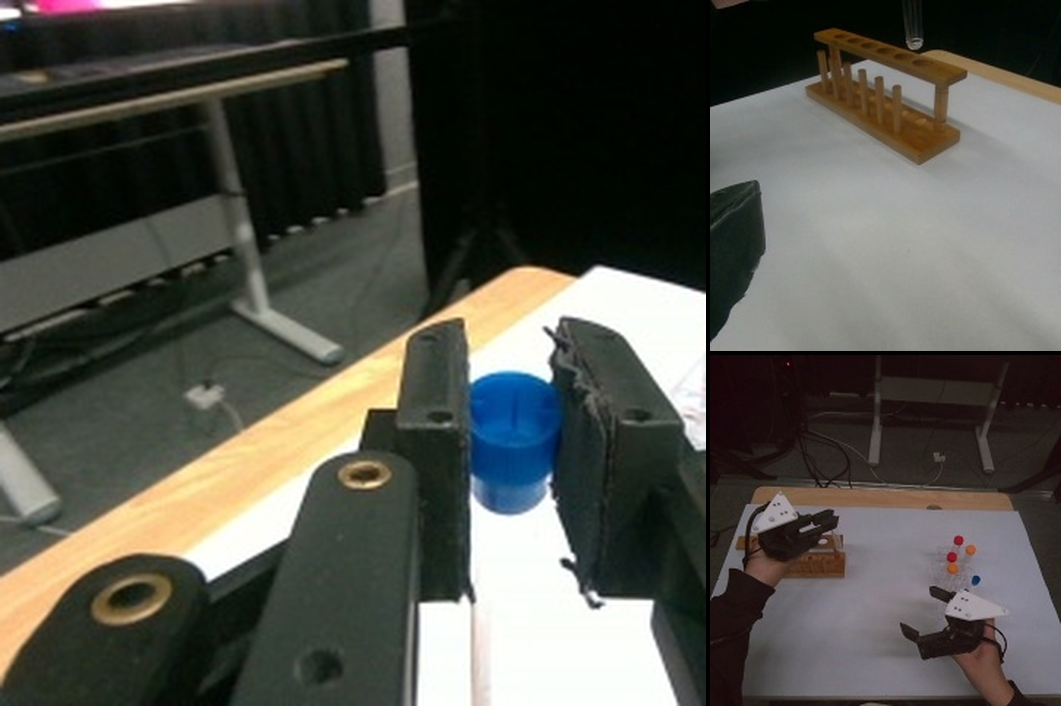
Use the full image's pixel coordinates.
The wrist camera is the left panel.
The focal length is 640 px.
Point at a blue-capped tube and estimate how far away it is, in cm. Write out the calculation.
Position in the image: (513, 439)
Edge pixels: (516, 371), (516, 513)
Apparent size = 513 - 371 = 142 px
Physical size ~ 2.1 cm
Distance from the camera = focal length * physical size / apparent size = 640 * 2.1 / 142 = 9.5 cm
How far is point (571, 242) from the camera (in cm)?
137.5
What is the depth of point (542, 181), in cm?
137.8
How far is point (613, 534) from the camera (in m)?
0.077
